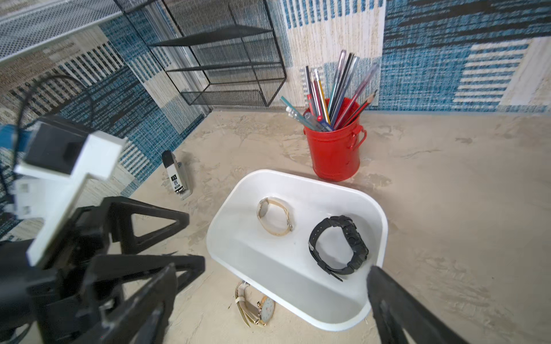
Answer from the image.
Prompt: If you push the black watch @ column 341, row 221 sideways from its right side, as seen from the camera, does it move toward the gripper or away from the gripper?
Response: toward the gripper

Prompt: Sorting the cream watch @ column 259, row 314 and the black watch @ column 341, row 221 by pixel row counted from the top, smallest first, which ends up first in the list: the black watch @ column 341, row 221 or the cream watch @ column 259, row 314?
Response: the black watch

